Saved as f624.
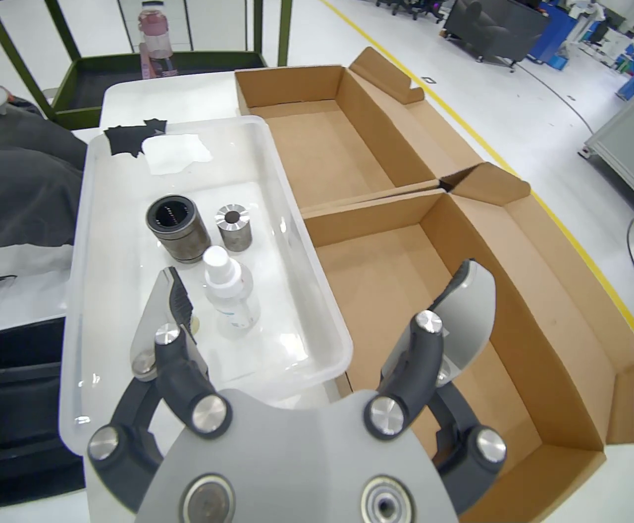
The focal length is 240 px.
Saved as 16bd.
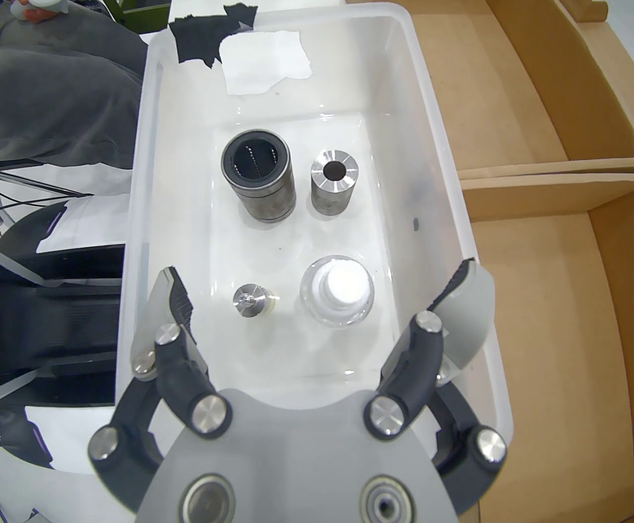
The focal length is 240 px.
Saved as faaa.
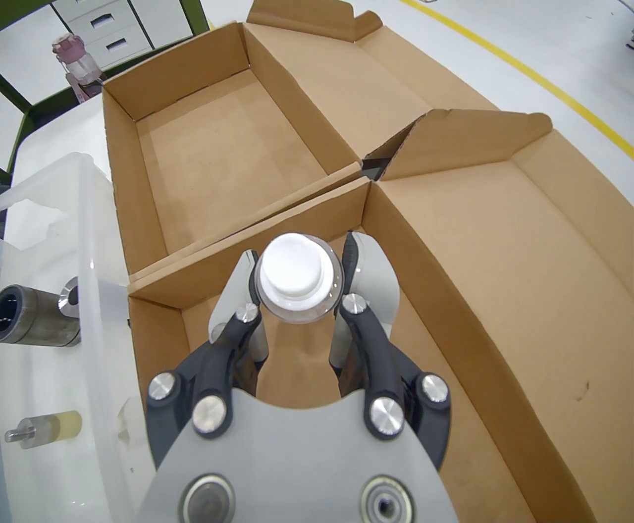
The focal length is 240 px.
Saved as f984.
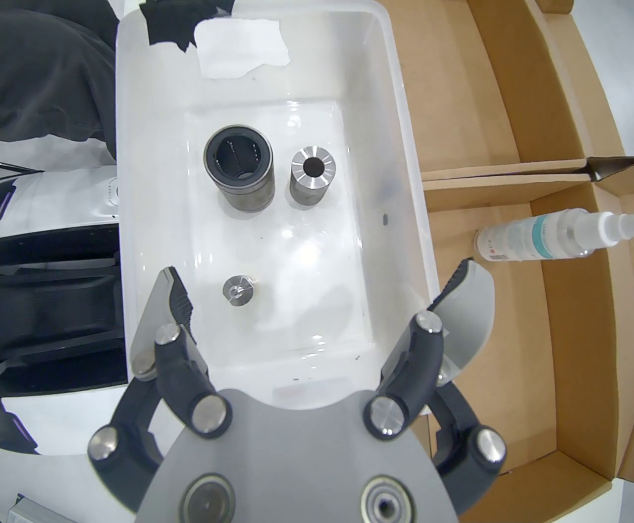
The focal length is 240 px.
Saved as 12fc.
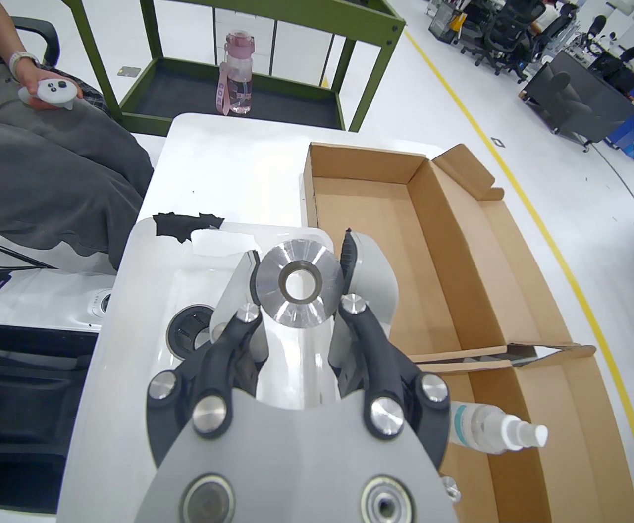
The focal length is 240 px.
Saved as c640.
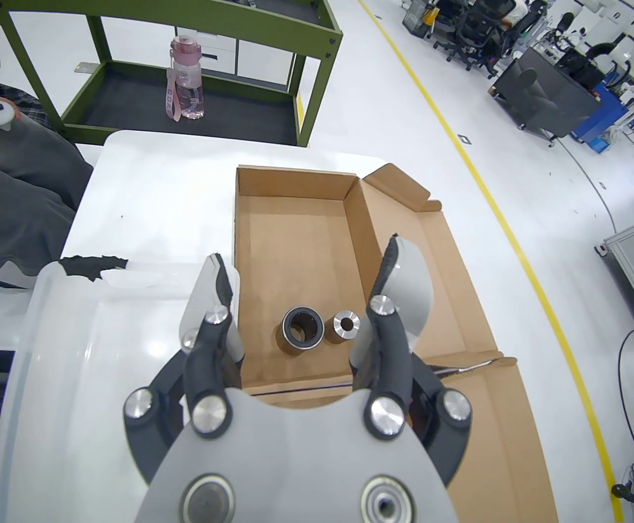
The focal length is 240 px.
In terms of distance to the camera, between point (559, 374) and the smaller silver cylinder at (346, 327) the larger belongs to point (559, 374).
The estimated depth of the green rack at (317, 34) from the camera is 459 mm.
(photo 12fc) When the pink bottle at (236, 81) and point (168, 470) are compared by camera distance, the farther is the pink bottle at (236, 81).
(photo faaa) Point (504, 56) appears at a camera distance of 1251 mm.
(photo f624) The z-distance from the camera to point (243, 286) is 184 mm.
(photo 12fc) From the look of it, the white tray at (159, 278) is 292 mm from the camera.
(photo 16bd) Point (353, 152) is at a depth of 250 mm.
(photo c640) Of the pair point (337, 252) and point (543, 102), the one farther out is point (543, 102).
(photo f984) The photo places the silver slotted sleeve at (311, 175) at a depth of 212 mm.
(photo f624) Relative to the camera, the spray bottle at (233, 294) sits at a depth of 178 mm.
